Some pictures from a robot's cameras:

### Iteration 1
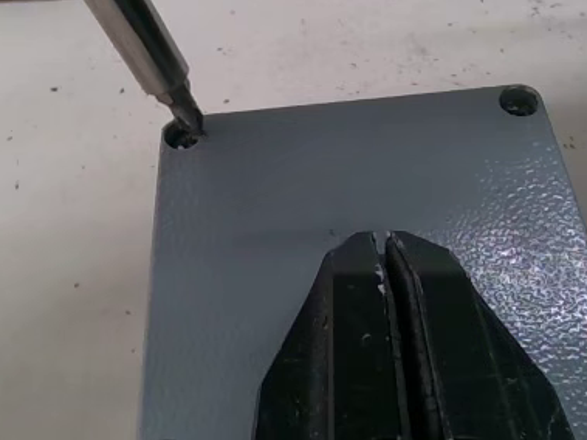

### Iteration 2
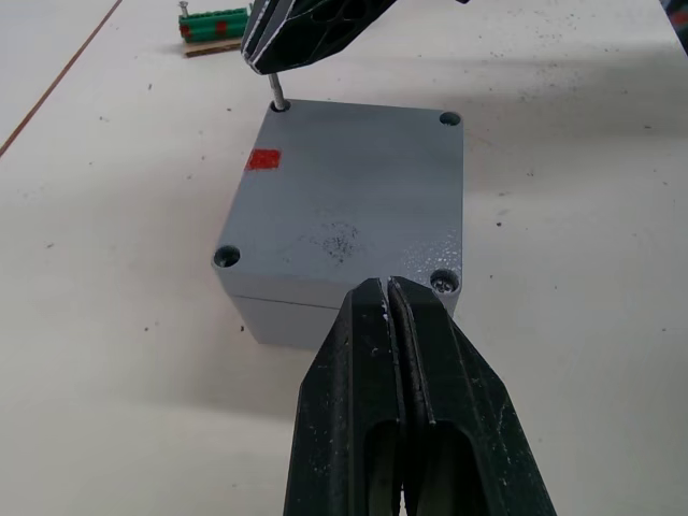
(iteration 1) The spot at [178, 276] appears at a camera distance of 10.4 centimetres.
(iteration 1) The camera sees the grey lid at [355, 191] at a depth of 10.8 centimetres.

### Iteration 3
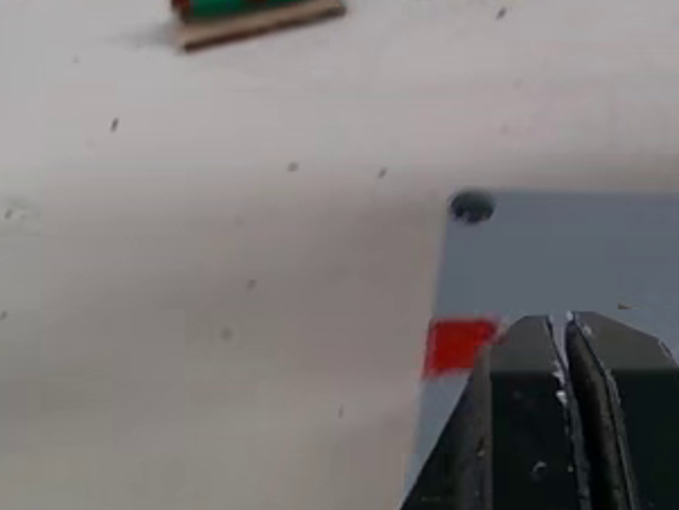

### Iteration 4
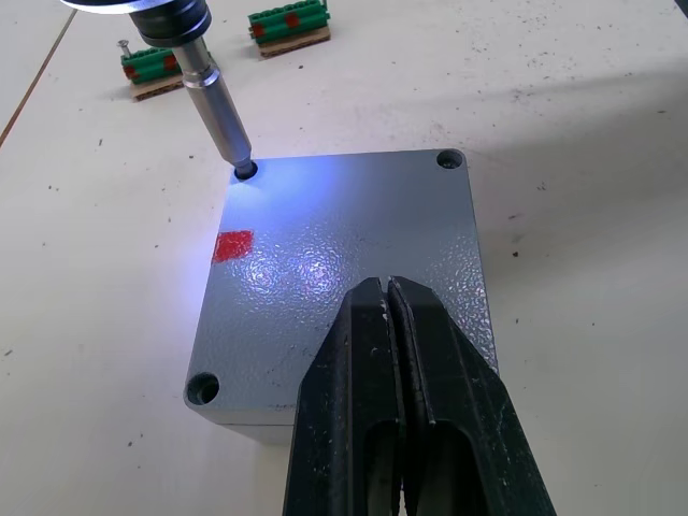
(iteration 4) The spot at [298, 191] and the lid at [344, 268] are 3.0 centimetres apart.
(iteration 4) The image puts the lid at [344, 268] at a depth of 10.9 centimetres.
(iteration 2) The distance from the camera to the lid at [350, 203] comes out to 12.7 centimetres.
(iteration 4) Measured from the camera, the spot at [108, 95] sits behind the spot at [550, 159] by 5.9 centimetres.
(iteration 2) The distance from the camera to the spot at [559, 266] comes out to 18.4 centimetres.
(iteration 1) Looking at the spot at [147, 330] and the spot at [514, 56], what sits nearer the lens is the spot at [147, 330].
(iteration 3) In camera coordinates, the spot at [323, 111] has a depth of 25.9 centimetres.
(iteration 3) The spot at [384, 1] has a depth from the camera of 28.7 centimetres.
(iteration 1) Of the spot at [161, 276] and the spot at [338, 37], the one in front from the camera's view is the spot at [161, 276].
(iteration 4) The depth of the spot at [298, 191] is 12.4 centimetres.
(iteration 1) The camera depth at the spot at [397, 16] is 21.6 centimetres.
